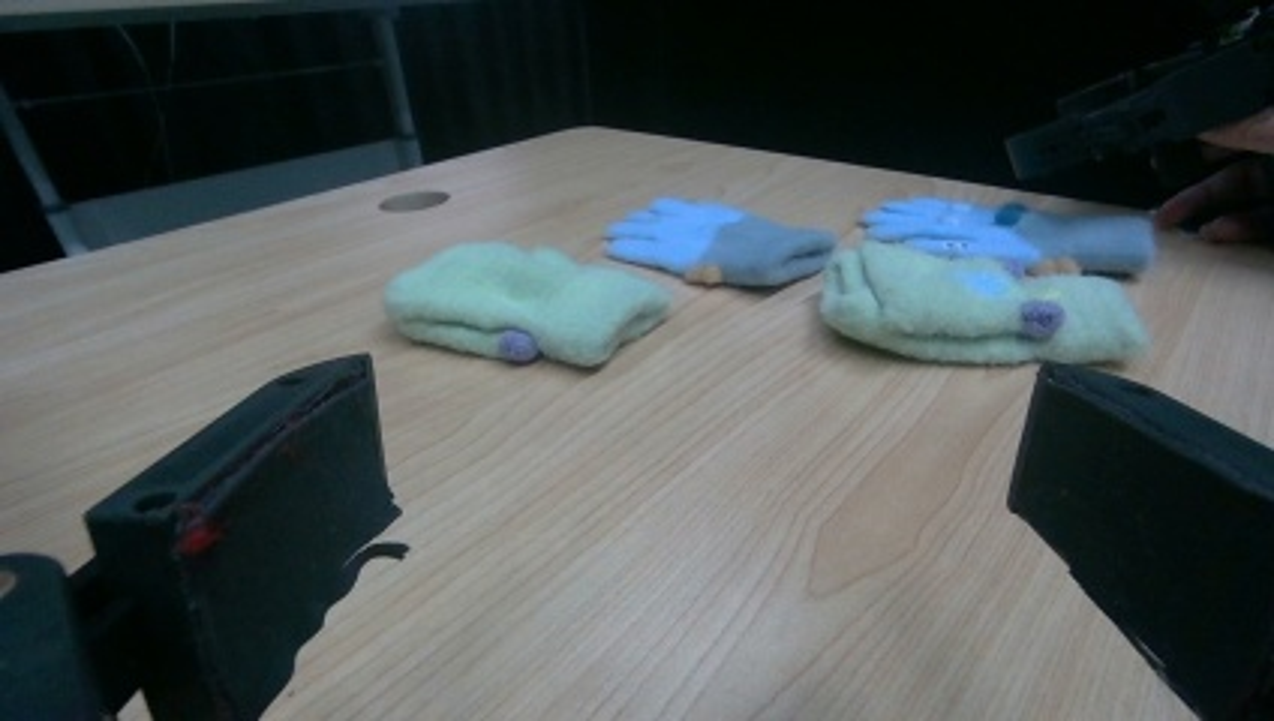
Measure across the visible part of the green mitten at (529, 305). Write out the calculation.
Actual span ≈ 11.6 cm
Edges: (389, 287), (660, 323)
Span in pixels = √((660 - 389)² + (323 - 287)²) = 273 px
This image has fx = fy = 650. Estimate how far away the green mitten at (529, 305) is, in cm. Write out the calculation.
Distance = focal length · actual span / span in pixels = 650 · 11.6 / 273 = 27.6 cm
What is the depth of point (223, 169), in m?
1.574
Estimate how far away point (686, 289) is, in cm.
31.6
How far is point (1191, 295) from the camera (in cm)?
28.9
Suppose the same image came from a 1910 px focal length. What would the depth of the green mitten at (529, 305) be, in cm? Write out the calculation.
Distance = focal length · actual span / span in pixels = 1910 · 11.6 / 273 = 81.2 cm
